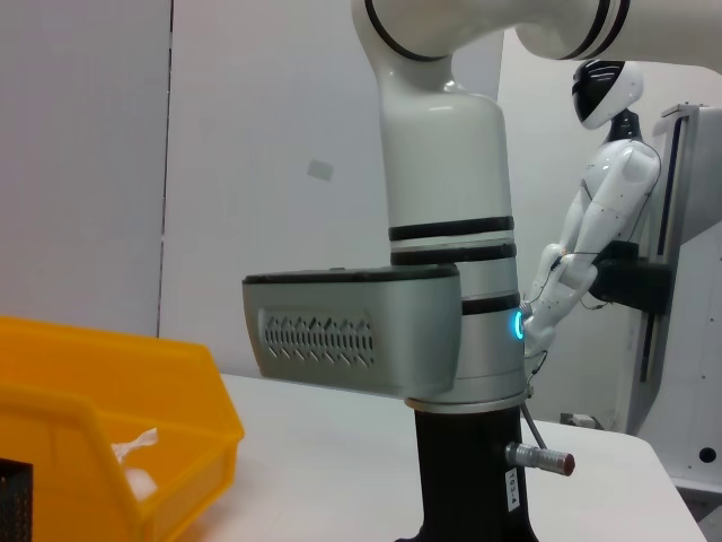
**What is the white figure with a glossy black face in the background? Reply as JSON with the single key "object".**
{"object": "humanoid robot"}

**Which is nearer to us in this shot, the yellow bin at (170,395) or pixel (143,224)? Answer in a sentence.**
The yellow bin at (170,395) is in front.

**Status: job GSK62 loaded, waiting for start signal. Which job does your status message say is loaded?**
Job GSK62

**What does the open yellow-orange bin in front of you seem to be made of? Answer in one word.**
Plastic

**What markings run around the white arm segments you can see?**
Dark black bands run around the white arm segments.

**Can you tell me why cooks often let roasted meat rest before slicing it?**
Resting lets the juices settle back into the meat so fewer run out when it is cut.

**What's the camera depth reading for pixel (569,242)? Tell me briefly.**
Looks like 202.4 centimeters.

